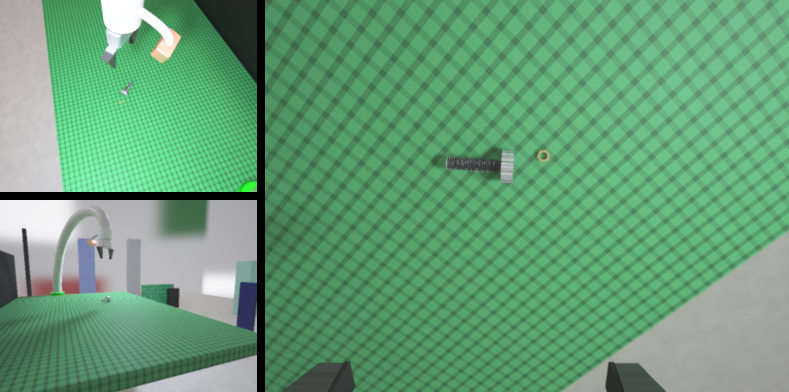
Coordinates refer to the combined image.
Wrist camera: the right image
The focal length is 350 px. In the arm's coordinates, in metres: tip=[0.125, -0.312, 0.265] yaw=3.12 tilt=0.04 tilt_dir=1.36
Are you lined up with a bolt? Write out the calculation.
Bolt: pixel (485, 165)
Where the gripper would land: (507, 164)
Gap right in the picture ≈ -0.018 m
Gap up in the picture ≈ -0.004 m
Picture right, in the arm's axes = (cos(yaw), sin(yaw)) = (cos(3.12), sin(3.12)) = (-1.000, 0.022)
Picture up, in the arm's axes = (-sin(yaw), cos(yaw)) = (-0.022, -1.000)
Move = gap right × picture right + gap up × picture up = -0.018 × (-1.000, 0.022) + (-0.004) × (-0.022, -1.000) = (0.018, 0.004) m
Target = tip + move = (0.125, -0.312) + (0.018, 0.004) = (0.143, -0.308) m
Length of the move = √(0.018² + 0.004²) = 0.018 m
Lined up (within 0.02 m)? 0.018 < 0.02, so yes
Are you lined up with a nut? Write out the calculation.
Nut: pixel (544, 158)
Where the gripper would land: (507, 164)
Gap right in the picture ≈ 0.030 m
Gap up in the picture ≈ -0.002 m
Picture right, in the arm's axes = (cos(yaw), sin(yaw)) = (cos(3.12), sin(3.12)) = (-1.000, 0.022)
Picture up, in the arm's axes = (-sin(yaw), cos(yaw)) = (-0.022, -1.000)
Move = gap right × picture right + gap up × picture up = 0.030 × (-1.000, 0.022) + (-0.002) × (-0.022, -1.000) = (-0.030, 0.003) m
Target = tip + move = (0.125, -0.312) + (-0.030, 0.003) = (0.095, -0.309) m
Length of the move = √((-0.030)² + 0.003²) = 0.030 m
Lined up (within 0.02 m)? 0.030 ≥ 0.02, so no
